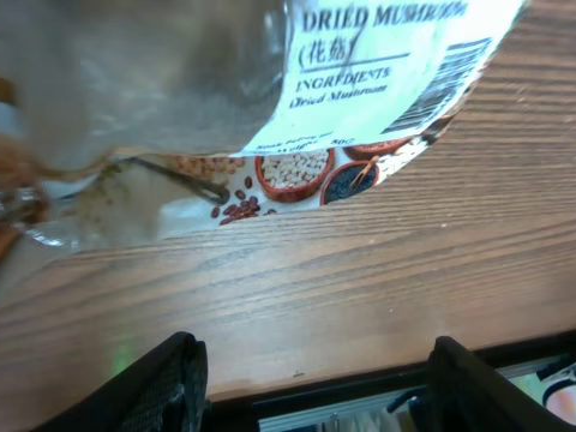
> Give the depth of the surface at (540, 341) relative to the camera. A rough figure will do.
Its depth is about 360 mm.
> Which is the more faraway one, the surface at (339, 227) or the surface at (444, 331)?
The surface at (444, 331).
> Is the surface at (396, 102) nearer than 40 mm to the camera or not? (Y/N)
N
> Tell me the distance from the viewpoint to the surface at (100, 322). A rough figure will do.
Approximately 174 mm.
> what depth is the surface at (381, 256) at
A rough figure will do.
The depth is 174 mm.
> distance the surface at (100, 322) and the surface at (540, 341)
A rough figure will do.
roughly 383 mm
